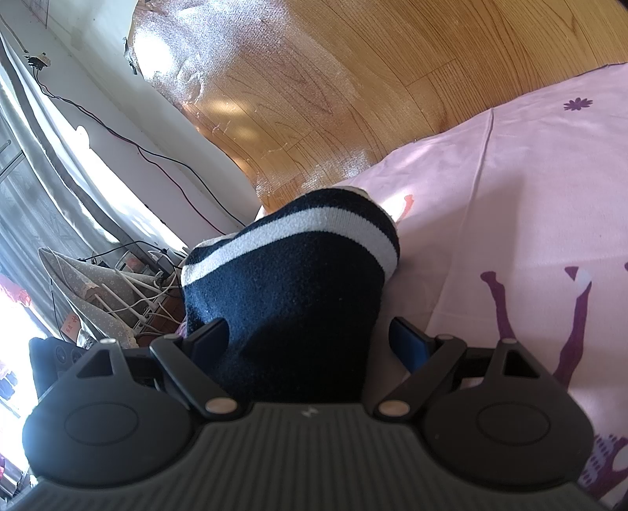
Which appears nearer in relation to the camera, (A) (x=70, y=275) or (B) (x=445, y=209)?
(B) (x=445, y=209)

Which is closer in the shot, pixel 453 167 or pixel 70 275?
pixel 453 167

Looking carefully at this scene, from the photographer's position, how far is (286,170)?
0.570 m

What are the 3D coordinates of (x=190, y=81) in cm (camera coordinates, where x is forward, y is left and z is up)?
(48.7, 23.2, 34.6)

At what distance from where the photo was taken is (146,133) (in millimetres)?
690

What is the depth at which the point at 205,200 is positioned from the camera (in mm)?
786

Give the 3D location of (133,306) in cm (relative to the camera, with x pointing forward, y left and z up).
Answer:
(70.7, 48.0, -15.2)

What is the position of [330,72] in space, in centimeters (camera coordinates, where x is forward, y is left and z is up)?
(37.0, -3.8, 26.4)

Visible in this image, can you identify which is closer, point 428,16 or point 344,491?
point 344,491

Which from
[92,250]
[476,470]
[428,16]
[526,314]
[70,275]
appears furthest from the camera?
[92,250]

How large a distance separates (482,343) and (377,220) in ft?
0.273

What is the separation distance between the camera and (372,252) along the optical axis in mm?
151

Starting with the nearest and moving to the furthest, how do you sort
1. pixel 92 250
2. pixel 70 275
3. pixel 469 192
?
pixel 469 192, pixel 70 275, pixel 92 250

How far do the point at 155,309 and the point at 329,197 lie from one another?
2.428 feet

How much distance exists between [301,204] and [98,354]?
0.361 feet

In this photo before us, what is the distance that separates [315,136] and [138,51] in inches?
18.49

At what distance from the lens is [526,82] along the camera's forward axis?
0.227 m

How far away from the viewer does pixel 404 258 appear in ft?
0.685

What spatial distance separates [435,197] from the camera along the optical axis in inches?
9.29

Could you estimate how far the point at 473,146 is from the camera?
0.814ft

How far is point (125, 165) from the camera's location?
2.174 feet

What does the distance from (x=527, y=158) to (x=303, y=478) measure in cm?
24.8

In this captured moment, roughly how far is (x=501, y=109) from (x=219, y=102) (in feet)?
1.606
